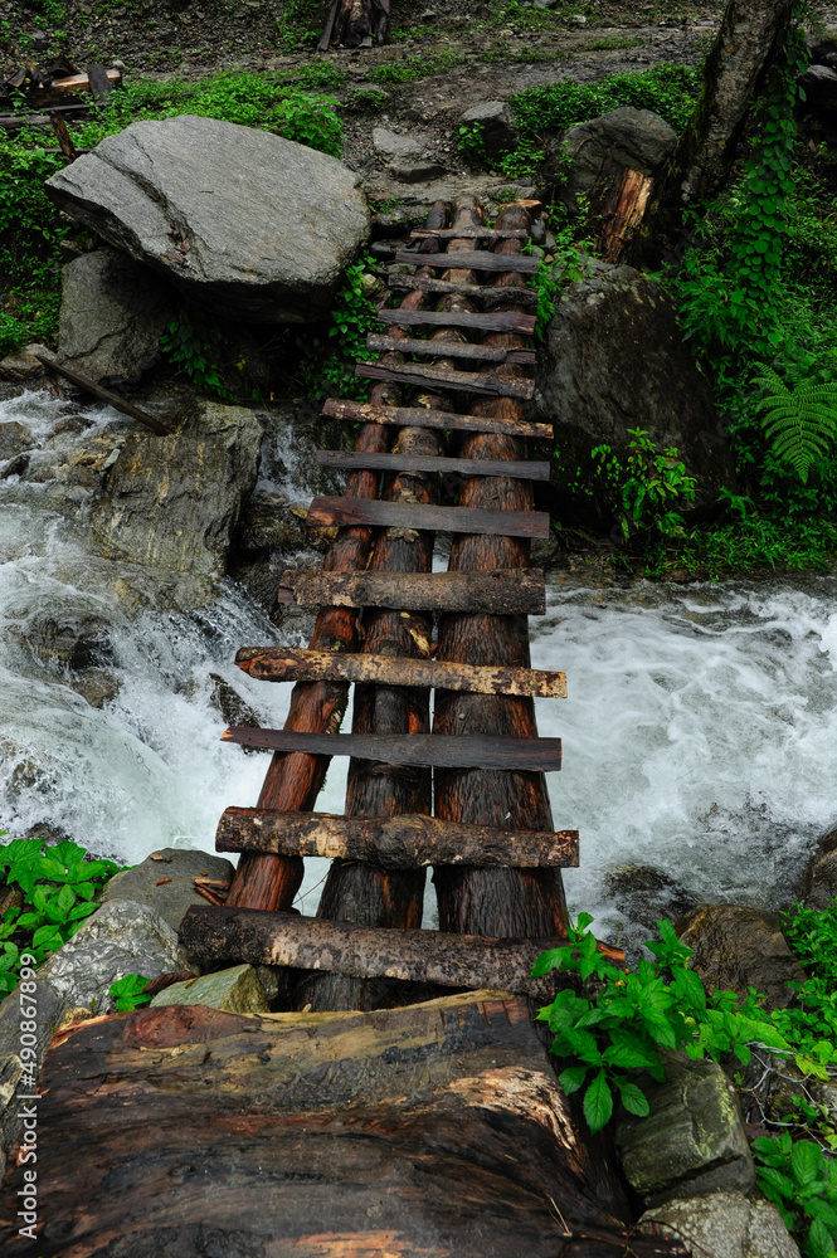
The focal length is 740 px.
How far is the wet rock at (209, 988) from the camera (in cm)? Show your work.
Edge pixels: (150, 1005), (266, 999)
True size ≈ 36.4 cm
Size in the image = √((266 - 150)² + (1005 - 999)²) = 116 px
Distance = focal length · true size / size in the image = 740 · 36.4 / 116 = 232.2 cm
